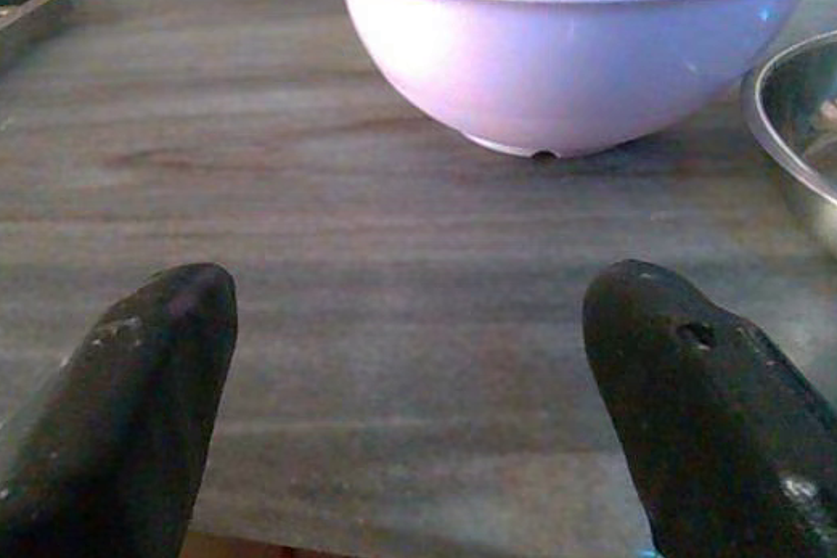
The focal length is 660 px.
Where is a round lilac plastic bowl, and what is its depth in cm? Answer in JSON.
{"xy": [577, 12], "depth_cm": 14.3}
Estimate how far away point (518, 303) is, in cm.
16.1
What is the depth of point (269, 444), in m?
0.14
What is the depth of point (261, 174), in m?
0.21
